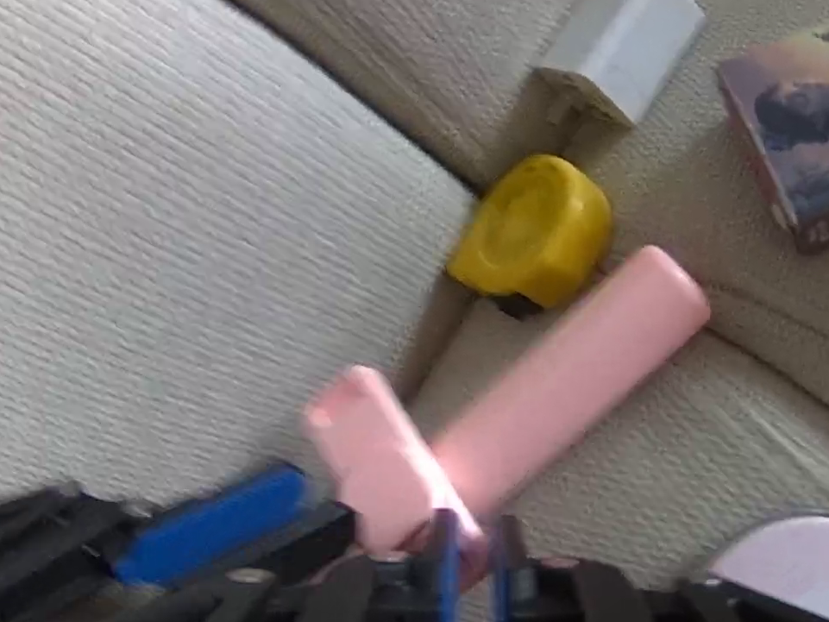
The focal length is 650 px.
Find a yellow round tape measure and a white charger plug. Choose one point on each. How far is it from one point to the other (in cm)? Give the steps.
Yellow round tape measure: at (537, 237), depth ~ 19.3 cm
White charger plug: at (628, 31), depth ~ 18.1 cm
Offset across the image ~ 7.5 cm
Depth offset = 19.3 - 18.1 = 1.2 cm
Straight-line distance = sqrt(offset across the image**2 + depth offset**2) = sqrt(7.5**2 + 1.2**2) = 7.6 cm
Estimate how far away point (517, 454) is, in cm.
17.8
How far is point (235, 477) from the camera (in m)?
0.201
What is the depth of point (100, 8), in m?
0.119
